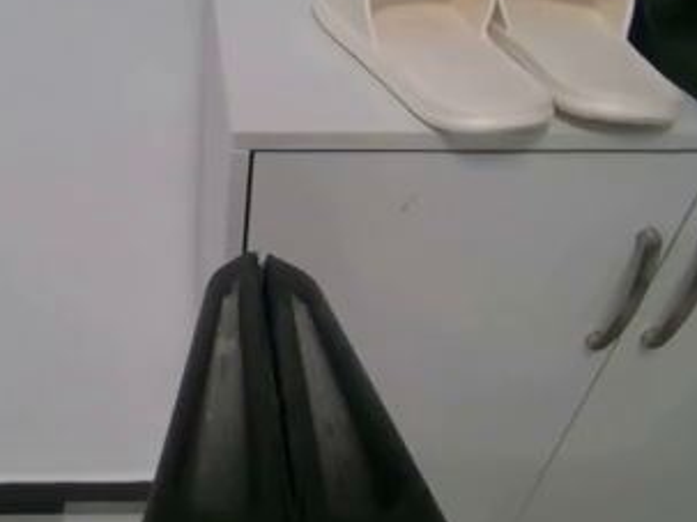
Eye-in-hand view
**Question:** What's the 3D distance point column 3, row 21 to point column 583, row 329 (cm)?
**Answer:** 52.2

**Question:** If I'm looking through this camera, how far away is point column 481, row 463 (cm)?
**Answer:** 63.5

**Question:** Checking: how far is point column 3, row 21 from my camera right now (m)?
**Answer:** 0.610

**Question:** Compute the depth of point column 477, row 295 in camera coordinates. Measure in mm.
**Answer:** 503

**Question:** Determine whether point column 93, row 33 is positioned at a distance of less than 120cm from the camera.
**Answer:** yep

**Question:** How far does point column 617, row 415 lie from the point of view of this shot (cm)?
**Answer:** 61.9

